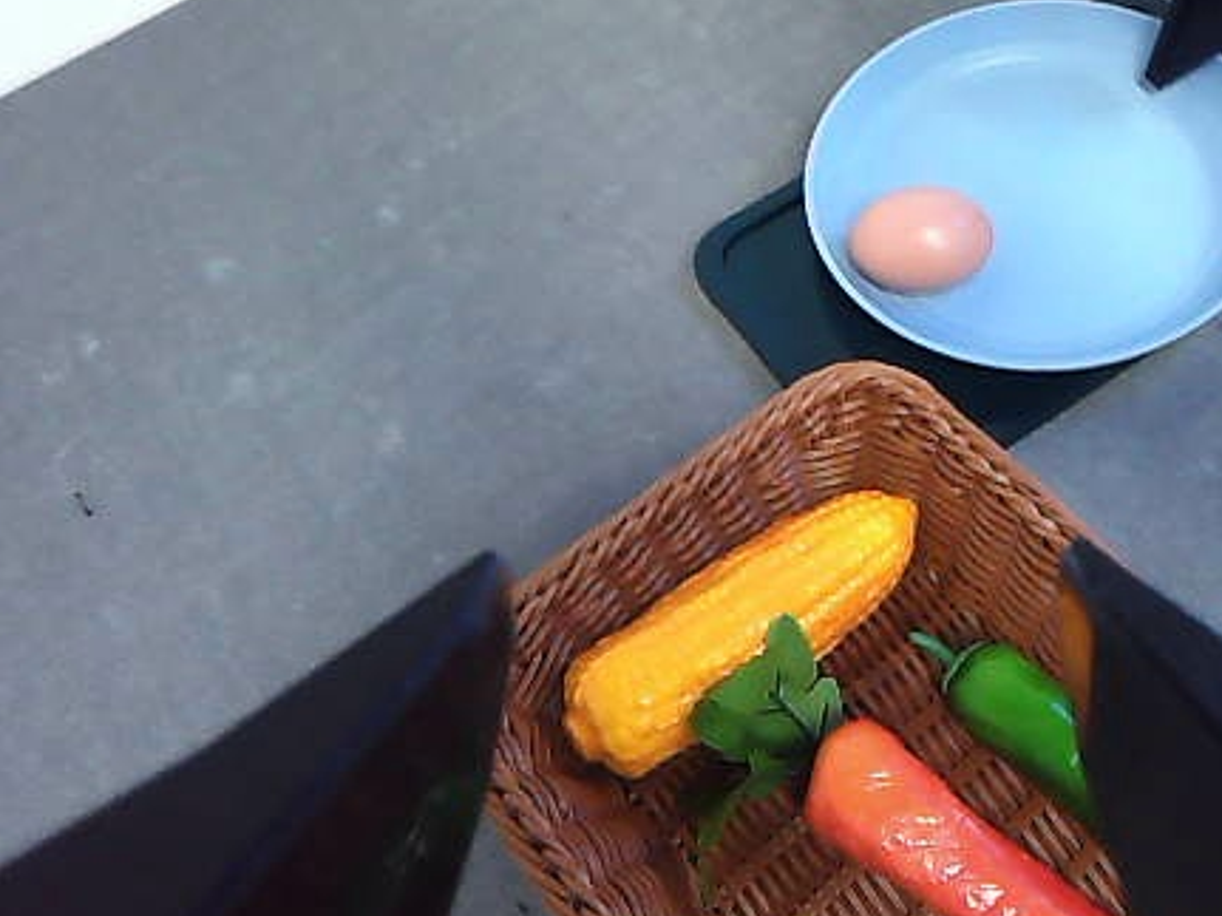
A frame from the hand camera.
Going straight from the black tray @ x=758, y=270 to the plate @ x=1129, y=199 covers 172 millimeters.
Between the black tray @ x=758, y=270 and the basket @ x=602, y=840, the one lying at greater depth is the black tray.
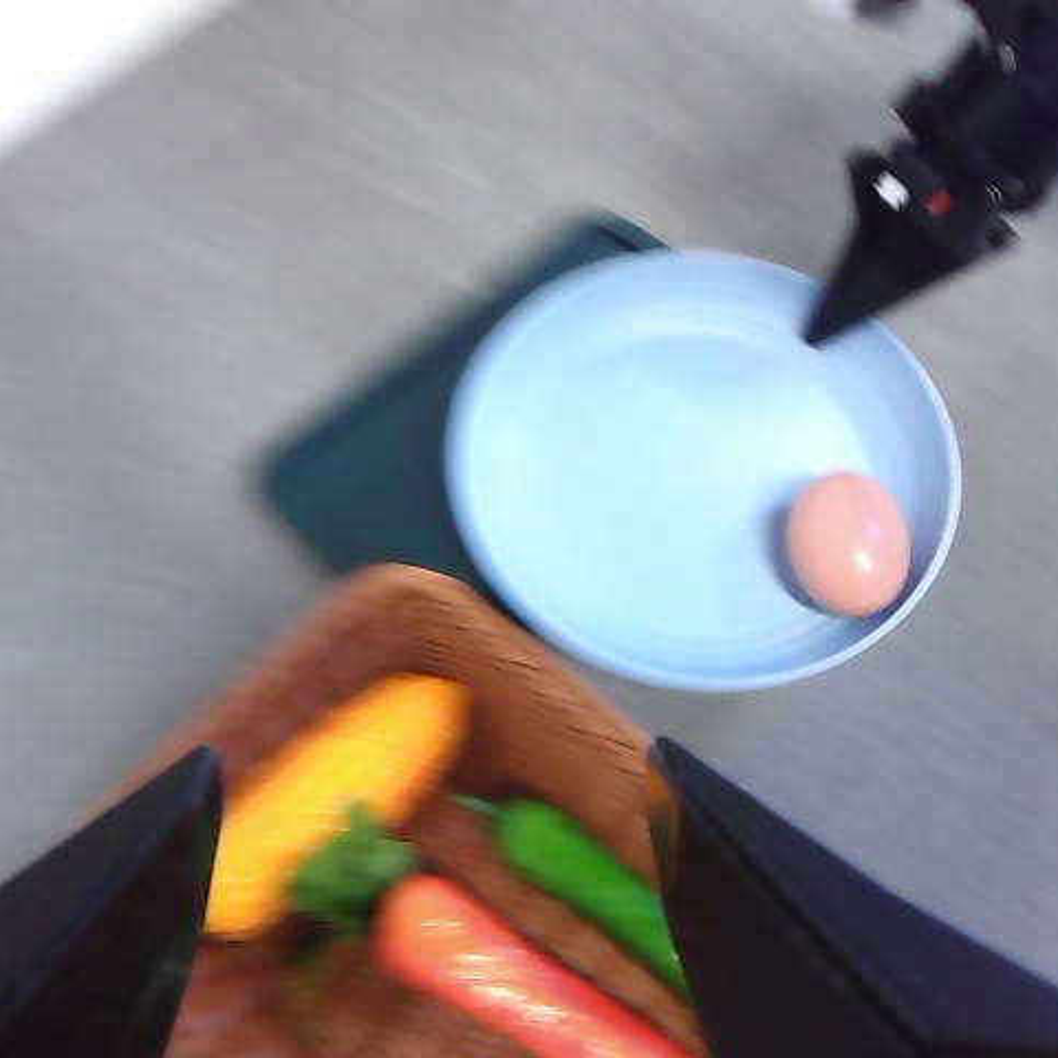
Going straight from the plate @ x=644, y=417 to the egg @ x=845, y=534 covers 114 millimeters.
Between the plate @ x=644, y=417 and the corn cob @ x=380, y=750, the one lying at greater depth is the plate.
